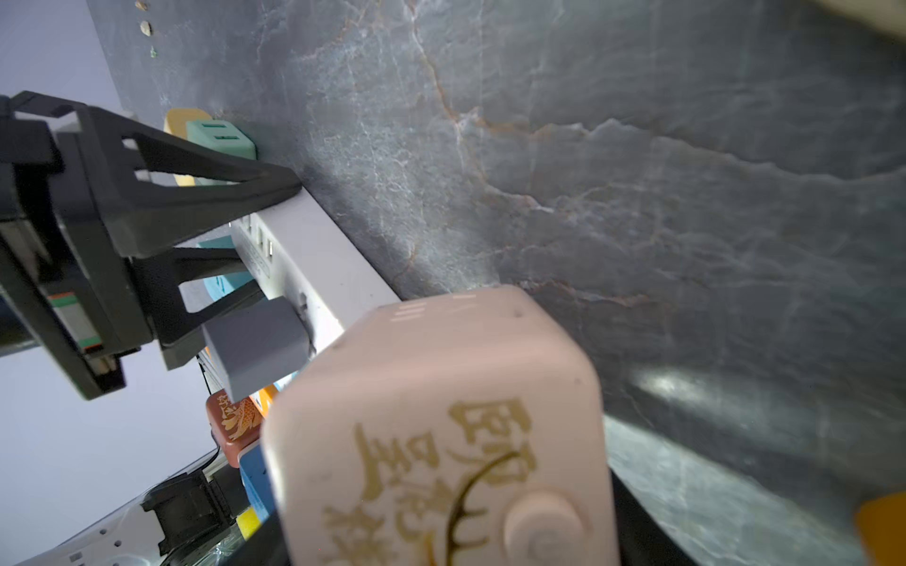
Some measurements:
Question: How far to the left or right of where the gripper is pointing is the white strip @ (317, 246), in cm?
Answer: left: 6.5 centimetres

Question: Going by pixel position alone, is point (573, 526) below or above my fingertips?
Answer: below

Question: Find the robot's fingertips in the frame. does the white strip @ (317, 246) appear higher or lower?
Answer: higher

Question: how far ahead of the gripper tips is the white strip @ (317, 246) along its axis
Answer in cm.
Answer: around 7.6 centimetres

